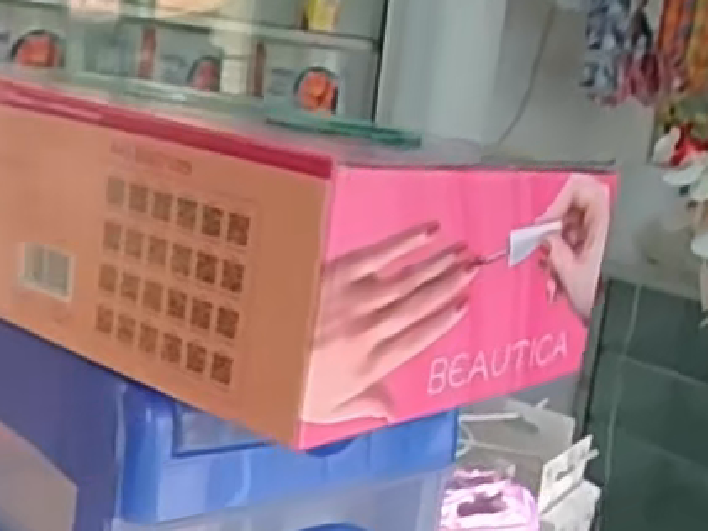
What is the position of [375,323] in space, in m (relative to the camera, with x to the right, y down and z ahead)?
(0.005, 0.014, 0.263)

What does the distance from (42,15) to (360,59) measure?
0.612 m

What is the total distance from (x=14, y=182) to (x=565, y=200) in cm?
15.7

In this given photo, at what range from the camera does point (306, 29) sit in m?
2.123

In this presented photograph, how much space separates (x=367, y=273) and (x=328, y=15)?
1934 millimetres

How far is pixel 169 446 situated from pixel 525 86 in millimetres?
2425

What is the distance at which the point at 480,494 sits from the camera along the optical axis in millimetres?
475

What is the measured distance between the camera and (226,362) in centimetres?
26.4

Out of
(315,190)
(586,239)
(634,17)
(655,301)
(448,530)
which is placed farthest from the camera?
(655,301)

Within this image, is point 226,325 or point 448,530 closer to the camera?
point 226,325

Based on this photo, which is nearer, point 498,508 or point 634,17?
point 498,508

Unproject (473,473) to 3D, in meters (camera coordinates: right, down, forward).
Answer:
(0.055, 0.096, 0.501)

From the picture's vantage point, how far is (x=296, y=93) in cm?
215.0

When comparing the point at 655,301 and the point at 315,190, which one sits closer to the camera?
the point at 315,190

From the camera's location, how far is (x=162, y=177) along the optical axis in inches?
10.70

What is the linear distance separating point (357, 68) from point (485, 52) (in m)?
0.348

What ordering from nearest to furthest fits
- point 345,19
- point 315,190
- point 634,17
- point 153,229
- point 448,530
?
point 315,190 → point 153,229 → point 448,530 → point 345,19 → point 634,17

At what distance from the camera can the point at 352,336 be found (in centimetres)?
25.7

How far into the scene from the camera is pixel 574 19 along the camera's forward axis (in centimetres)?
246.6

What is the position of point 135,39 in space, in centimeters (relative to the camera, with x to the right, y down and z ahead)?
(-40.1, -41.4, 204.3)

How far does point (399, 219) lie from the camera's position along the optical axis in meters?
0.261

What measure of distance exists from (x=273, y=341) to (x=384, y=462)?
11.8 centimetres

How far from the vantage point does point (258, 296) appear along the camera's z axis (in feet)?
0.840
